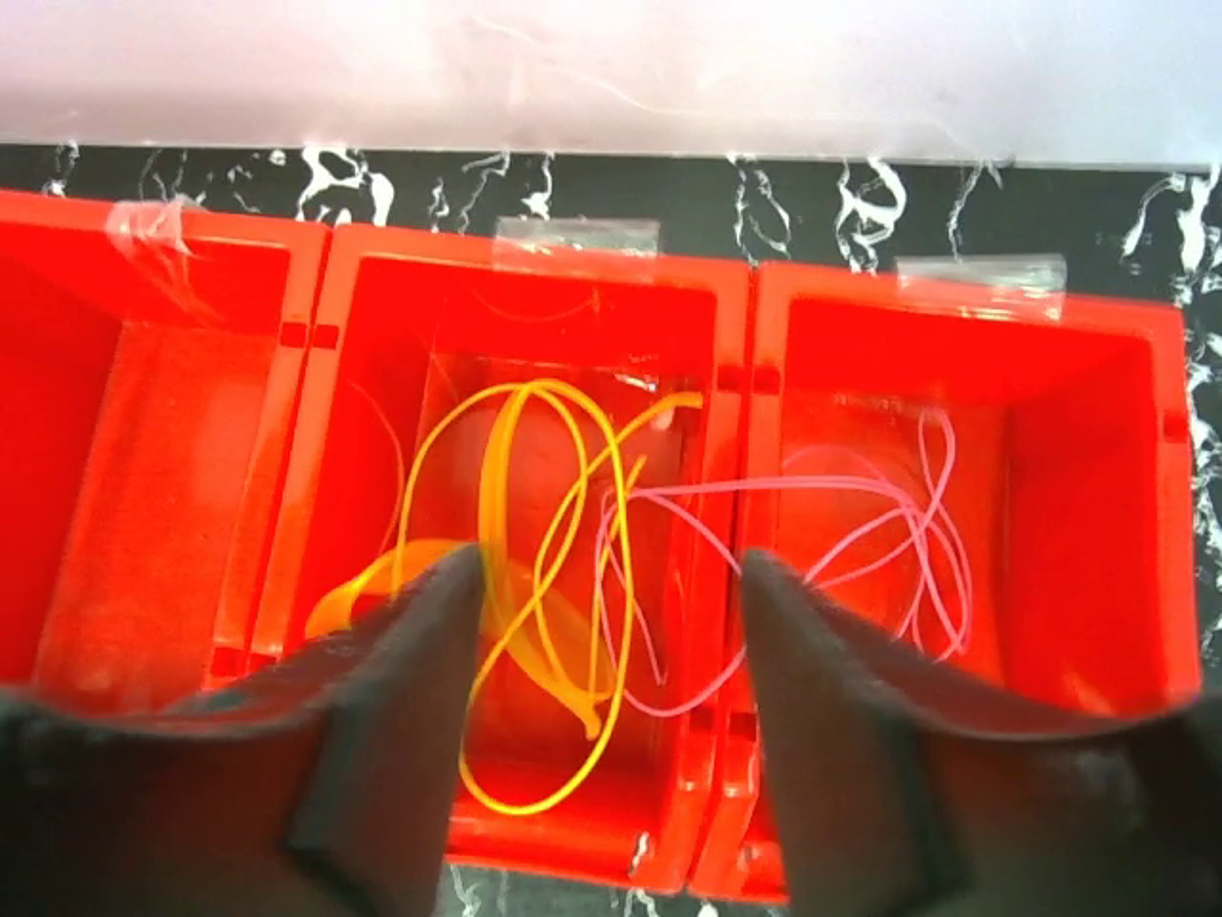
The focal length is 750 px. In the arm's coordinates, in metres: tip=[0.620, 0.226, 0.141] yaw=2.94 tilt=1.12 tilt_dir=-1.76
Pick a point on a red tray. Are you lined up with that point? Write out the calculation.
Red tray: at (1066, 497)
Going straight down, the gripper lands at: (618, 604)
Gap right in the picture ≈ 0.143 m
Gap up in the picture ≈ 0.030 m
Picture right, in the arm's axes = (cos(yaw), sin(yaw)) = (cos(2.94), sin(2.94)) = (-0.980, 0.200)
Picture up, in the arm's axes = (-sin(yaw), cos(yaw)) = (-0.200, -0.980)
Move = gap right · picture right + gap up · picture up = 0.143 · (-0.980, 0.200) + 0.030 · (-0.200, -0.980) = (-0.146, -0.001) m
Goal = tip + move = (0.620, 0.226) + (-0.146, -0.001) = (0.474, 0.225) m
Distance to move = √((-0.146)² + (-0.001)²) = 0.146 m
Lined up (within 0.02 m)? 0.146 ≥ 0.02, so no
